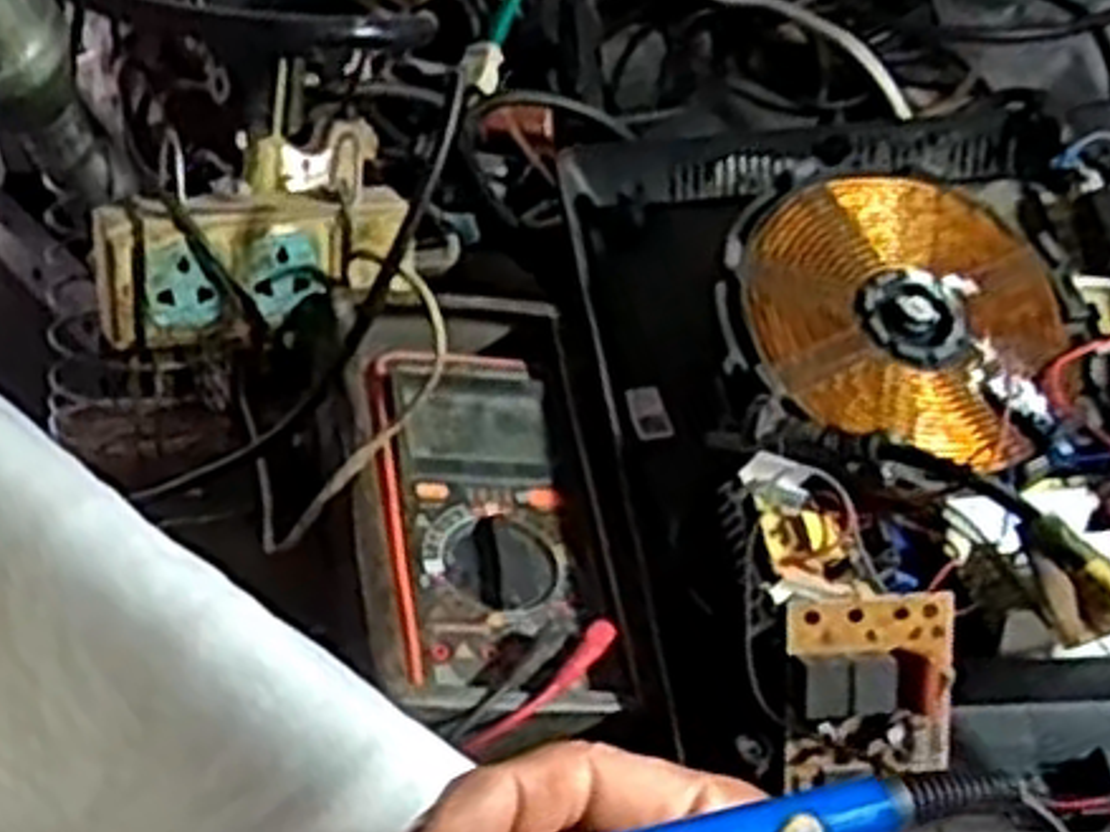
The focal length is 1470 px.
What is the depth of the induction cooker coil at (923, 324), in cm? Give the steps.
Opposite edges: (743, 324), (1069, 324)
Physical size ≈ 13.5 cm
Apparent size = 1069 - 743 = 326 px
Depth = focal length × physical size / apparent size = 1470 × 13.5 / 326 = 60.9 cm
